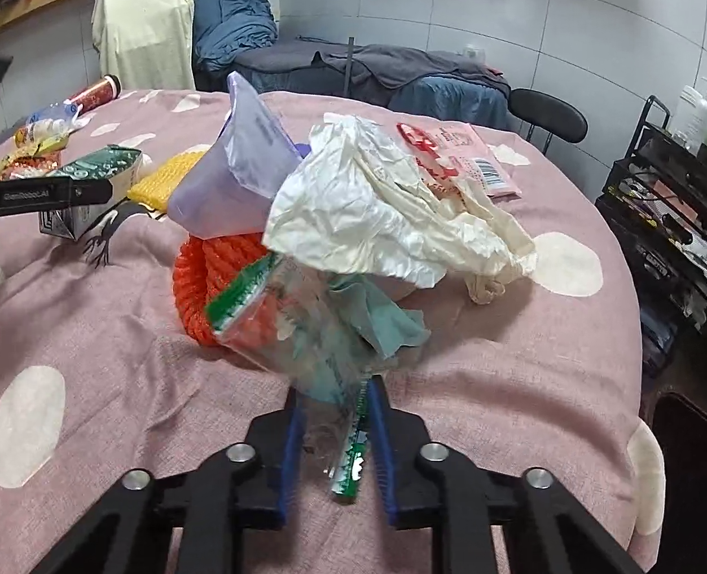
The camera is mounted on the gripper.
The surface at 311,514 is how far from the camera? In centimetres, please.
9.3 centimeters from the camera.
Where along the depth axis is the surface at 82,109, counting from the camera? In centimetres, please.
I'd estimate 62.8 centimeters.
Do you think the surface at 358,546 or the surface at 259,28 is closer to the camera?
Going with the surface at 358,546.
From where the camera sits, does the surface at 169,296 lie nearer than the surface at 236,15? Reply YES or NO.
YES.
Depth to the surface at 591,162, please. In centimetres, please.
Somewhere near 97.3 centimeters.
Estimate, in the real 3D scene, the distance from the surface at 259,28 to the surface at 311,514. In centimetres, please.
It's about 217.2 centimeters.
